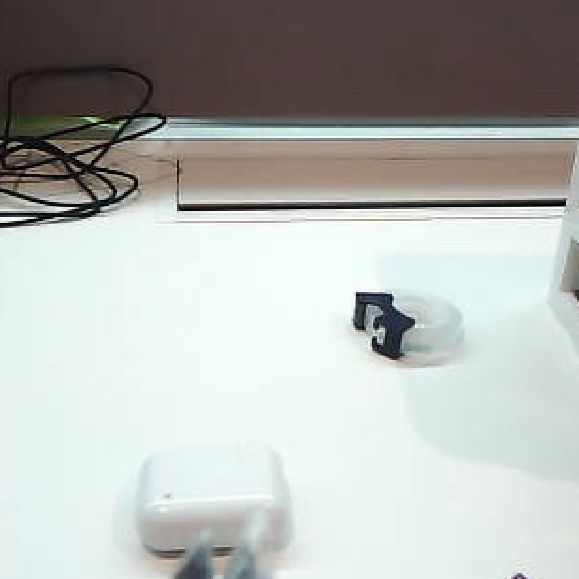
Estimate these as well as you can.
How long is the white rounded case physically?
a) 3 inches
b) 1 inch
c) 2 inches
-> c
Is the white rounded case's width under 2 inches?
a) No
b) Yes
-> b
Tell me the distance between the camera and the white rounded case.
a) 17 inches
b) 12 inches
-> b
